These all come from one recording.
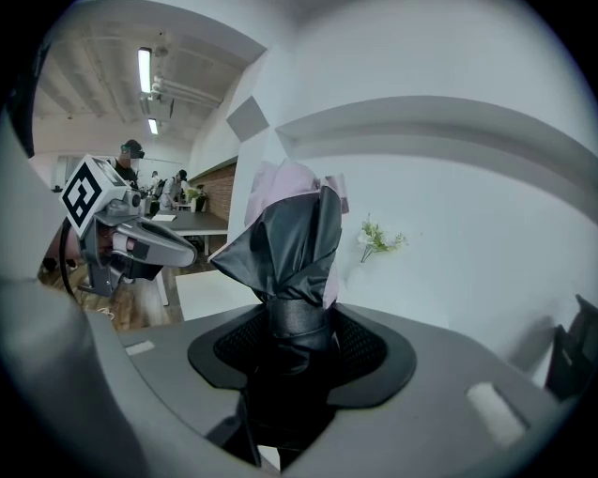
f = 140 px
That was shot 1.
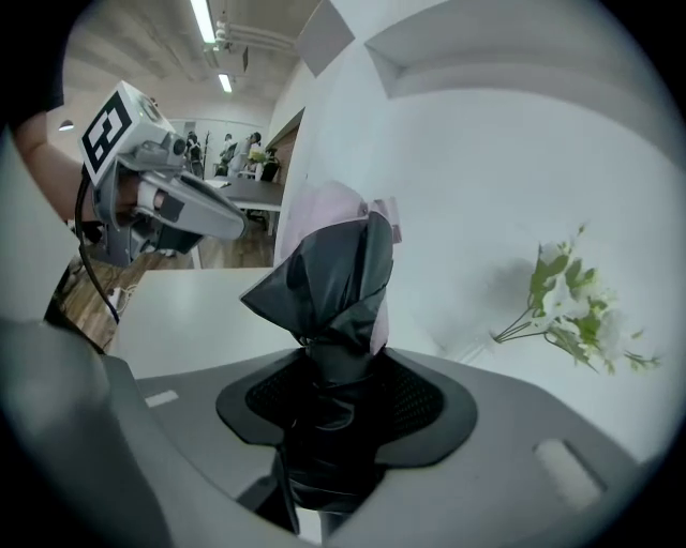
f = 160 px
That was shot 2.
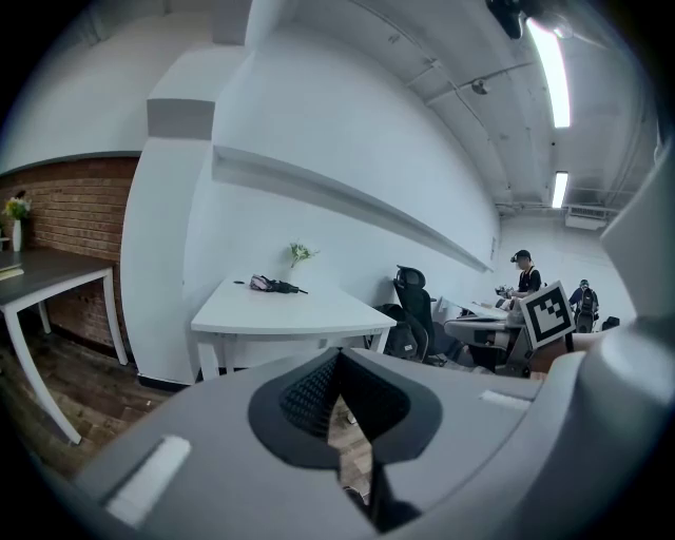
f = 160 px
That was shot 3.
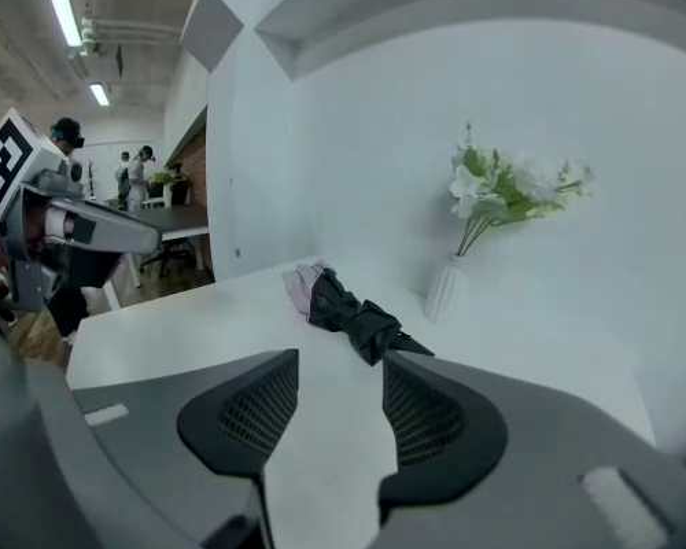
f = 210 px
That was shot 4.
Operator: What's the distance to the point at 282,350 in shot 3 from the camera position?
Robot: Roughly 1.07 m.
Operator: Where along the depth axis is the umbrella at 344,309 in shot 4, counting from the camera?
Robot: Roughly 0.29 m.
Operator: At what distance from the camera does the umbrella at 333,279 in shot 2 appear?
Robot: Roughly 0.10 m.
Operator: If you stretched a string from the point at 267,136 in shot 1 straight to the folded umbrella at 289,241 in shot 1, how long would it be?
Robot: Roughly 0.84 m.
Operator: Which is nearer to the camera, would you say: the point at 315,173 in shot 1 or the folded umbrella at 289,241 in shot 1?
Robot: The folded umbrella at 289,241 in shot 1.
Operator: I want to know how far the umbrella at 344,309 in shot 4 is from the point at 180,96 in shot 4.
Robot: Roughly 2.74 m.
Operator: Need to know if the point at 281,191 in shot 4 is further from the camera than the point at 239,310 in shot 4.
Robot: Yes.
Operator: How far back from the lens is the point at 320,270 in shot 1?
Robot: Roughly 0.10 m.
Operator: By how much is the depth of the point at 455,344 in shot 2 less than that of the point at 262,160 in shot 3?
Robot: 0.47 m.
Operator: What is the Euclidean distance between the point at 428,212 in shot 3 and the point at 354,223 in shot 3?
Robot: Roughly 0.82 m.
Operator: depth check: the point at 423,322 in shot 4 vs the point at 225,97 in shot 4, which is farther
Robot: The point at 225,97 in shot 4.
